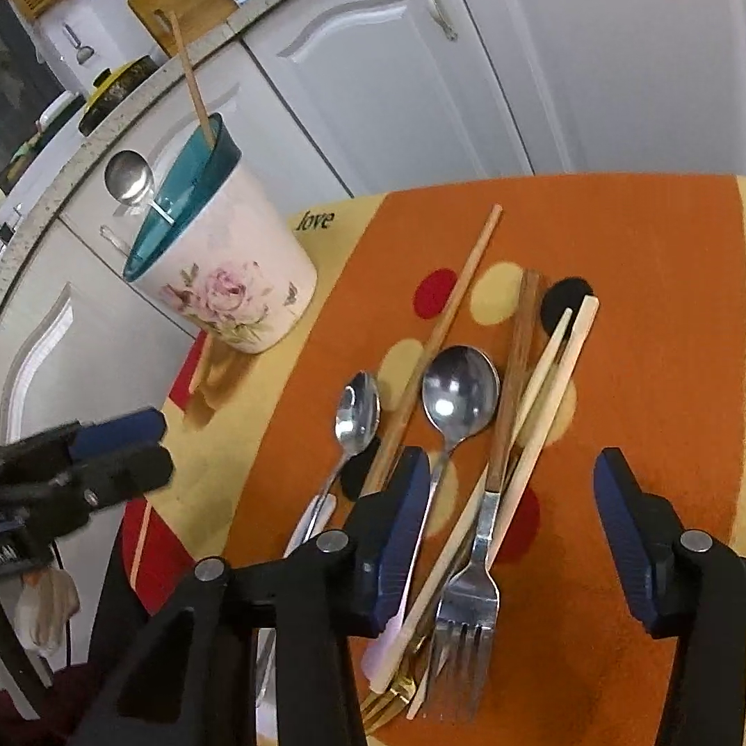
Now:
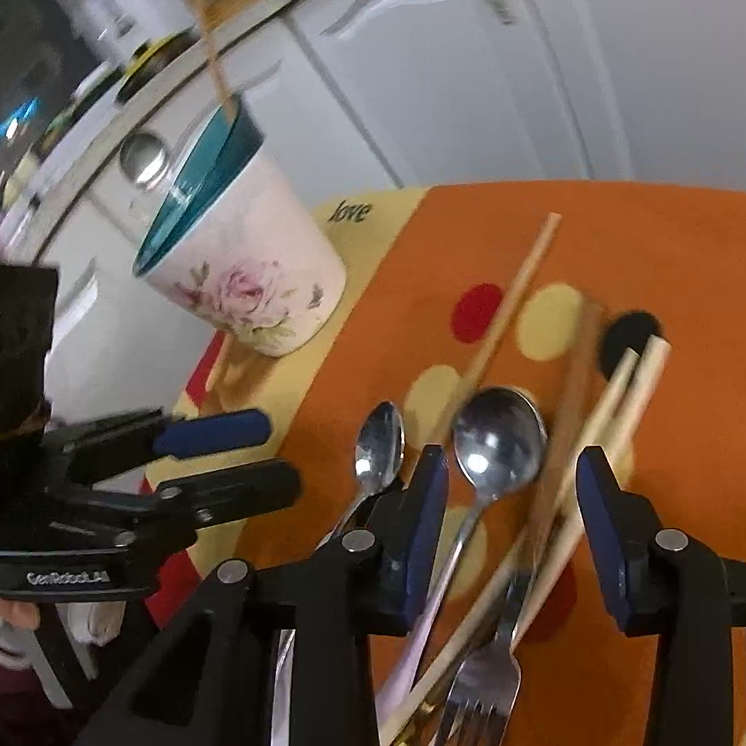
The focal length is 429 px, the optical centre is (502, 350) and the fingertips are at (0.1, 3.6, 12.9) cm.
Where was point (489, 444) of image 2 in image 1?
[452, 390]
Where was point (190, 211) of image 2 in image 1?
[180, 219]
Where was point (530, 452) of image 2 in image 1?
[487, 397]
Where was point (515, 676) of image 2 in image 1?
[493, 593]
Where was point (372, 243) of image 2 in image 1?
[337, 246]
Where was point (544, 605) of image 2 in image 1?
[510, 526]
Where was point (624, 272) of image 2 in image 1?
[559, 248]
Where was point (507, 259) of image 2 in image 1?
[458, 247]
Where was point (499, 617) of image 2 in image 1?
[473, 542]
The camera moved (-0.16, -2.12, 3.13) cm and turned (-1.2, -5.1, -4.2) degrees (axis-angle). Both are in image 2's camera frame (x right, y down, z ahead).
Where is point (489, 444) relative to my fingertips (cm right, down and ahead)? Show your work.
Match in image 1: (452, 390)
Lens distortion: small
With the camera's turn undone = (452, 390) rotated by (1.2, 5.1, 4.2) degrees = (488, 378)
Shift in y = 378 - 444 = -66 px
Pixels from centre = 378 - 350 = 28 px
Depth = (focal length · move down - pixels from centre · move ahead) / shift = (429 · (-2.12) - 28 · 3.13) / (-66) = (-909.48 - 87.64) / (-66) = -997.12 / (-66) = 15.1 cm
Right of the camera = (x - centre x) · depth / focal length = (489 - 502) · 15.1 / 429 = -0.5 cm
Down from the camera = (y - centre y) · depth / focal length = (444 - 350) · 15.1 / 429 = 3.3 cm
Offset = (right, down, depth) - fingertips = (-0.5, 3.3, 15.1) - (0.1, 3.6, 12.9) = (-0.6, -0.3, 2.2) cm
Between the fingers? no
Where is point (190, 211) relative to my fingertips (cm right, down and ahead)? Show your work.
Match in image 1: (180, 219)
Lens distortion: too large to triangulate
Depth ≈ 16.4 cm
Right of the camera ≈ -15.6 cm
Down from the camera ≈ -7.0 cm
Offset = (right, down, depth) - fingertips = (-15.6, -7.0, 16.4) - (0.1, 3.6, 12.9) = (-15.7, -10.6, 3.5) cm
Between the fingers? no
